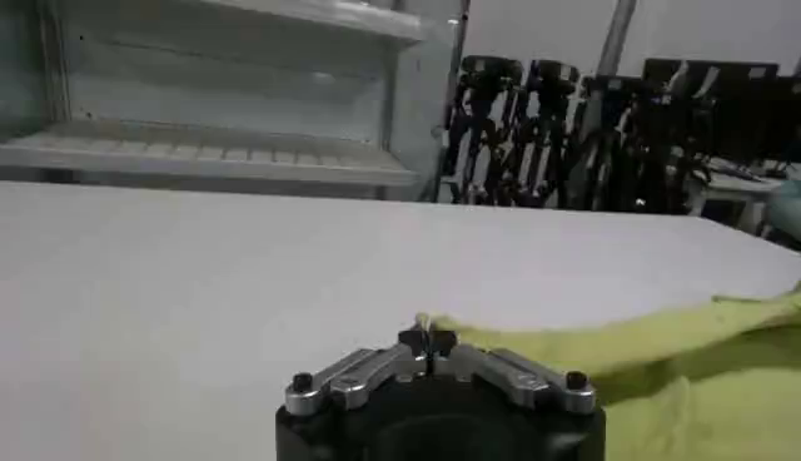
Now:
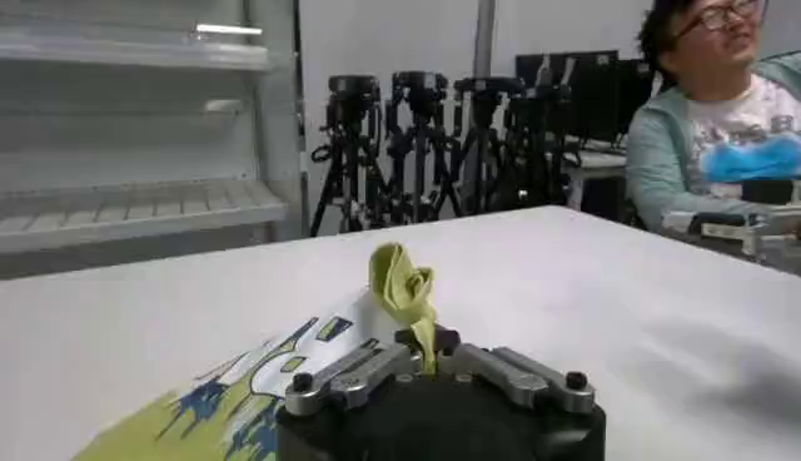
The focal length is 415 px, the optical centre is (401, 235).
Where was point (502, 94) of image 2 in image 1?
[635, 96]
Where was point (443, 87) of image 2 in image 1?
[574, 81]
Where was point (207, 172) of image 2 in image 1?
[334, 131]
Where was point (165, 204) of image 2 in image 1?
[303, 155]
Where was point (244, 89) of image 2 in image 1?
[383, 57]
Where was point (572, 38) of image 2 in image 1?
[720, 47]
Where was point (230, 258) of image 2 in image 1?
[402, 210]
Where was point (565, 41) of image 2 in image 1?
[709, 50]
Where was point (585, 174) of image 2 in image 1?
[708, 194]
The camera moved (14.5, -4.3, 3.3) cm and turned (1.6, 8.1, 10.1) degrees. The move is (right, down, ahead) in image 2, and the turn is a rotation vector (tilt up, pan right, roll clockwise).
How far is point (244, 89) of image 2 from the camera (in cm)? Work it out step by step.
Same point in image 1: (383, 57)
Lens distortion: small
With the camera's turn undone = (383, 57) rotated by (-1.6, -8.1, -10.1) degrees = (294, 78)
Parallax in x = 294 - 244 = 50 px
Pixels from centre = 294 - 401 = -107 px
Depth = (focal length * move right - pixels from centre * move ahead) / parallax = (415 * 14.5 - (-107) * 3.3) / 50 = (6017.5 - (-353.1)) / 50 = 6370.6 / 50 = 127.4 cm
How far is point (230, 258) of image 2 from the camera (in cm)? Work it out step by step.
Same point in image 1: (402, 210)
Lens distortion: small
With the camera's turn undone = (402, 210) rotated by (-1.6, -8.1, -10.1) degrees = (340, 227)
Parallax in x = 340 - 230 = 110 px
Pixels from centre = 340 - 401 = -61 px
Depth = (focal length * move right - pixels from centre * move ahead) / parallax = (415 * 14.5 - (-61) * 3.3) / 110 = (6017.5 - (-201.3)) / 110 = 6218.8 / 110 = 56.5 cm
